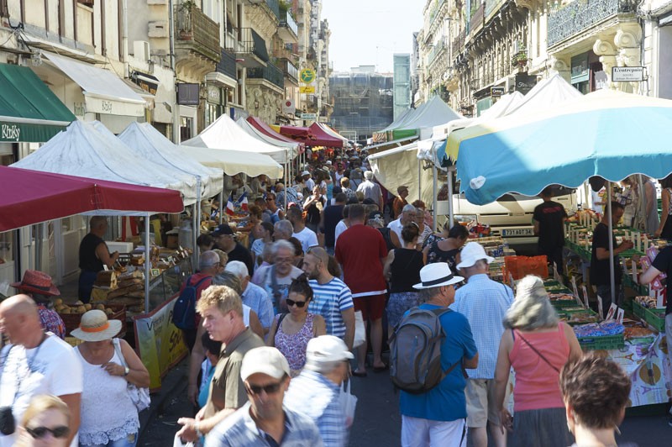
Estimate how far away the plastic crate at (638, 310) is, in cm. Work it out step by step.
Endpoints: (633, 299), (644, 320)
Real size ≈ 22.1 cm
Size in pixels = √((644 - 633)² + (320 - 299)²) = 24 px
Focal length ≈ 820 px
Depth = focal length × real size / size in pixels = 820 × 22.1 / 24 = 755.1 cm
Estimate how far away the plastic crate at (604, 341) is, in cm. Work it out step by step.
Endpoints: (580, 344), (624, 340)
Real size ≈ 37.2 cm
Size in pixels = √((624 - 580)² + (344 - 340)²) = 44 px
Depth = focal length × real size / size in pixels = 820 × 37.2 / 44 = 693.3 cm
